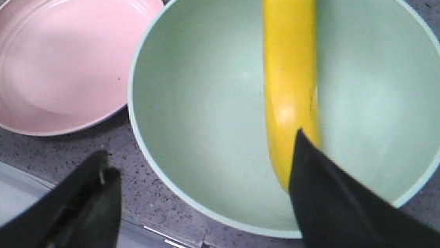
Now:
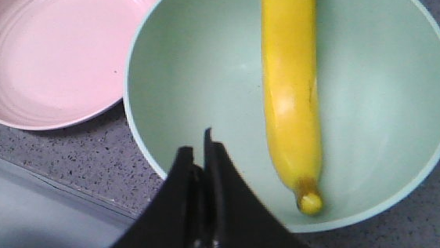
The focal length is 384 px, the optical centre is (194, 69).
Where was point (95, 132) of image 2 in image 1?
[99, 138]
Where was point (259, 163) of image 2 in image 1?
[260, 170]
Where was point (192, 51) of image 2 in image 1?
[195, 59]
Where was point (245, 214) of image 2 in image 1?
on the gripper
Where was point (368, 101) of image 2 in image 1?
[368, 110]
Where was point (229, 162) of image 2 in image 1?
on the gripper
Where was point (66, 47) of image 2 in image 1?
[71, 54]
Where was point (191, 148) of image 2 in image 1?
on the gripper
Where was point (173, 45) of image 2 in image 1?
[176, 53]
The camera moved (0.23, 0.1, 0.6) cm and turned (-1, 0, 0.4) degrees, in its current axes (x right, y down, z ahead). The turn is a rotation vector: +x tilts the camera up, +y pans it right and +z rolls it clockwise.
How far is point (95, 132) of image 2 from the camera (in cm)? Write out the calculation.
Match in image 1: (99, 138)
Lens distortion: small
Without the rotation = (99, 138) rotated by (1, 0, -0.4) degrees = (100, 132)
Parallax in x = 100 - 95 = 5 px, too small to triangulate
Depth by eye ≈ 34.1 cm
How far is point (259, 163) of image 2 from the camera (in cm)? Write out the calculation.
Match in image 1: (260, 170)
Lens distortion: small
Without the rotation = (260, 170) rotated by (1, 0, -0.4) degrees = (260, 162)
Parallax in x = 260 - 259 = 1 px, too small to triangulate
Depth by eye ≈ 29.3 cm
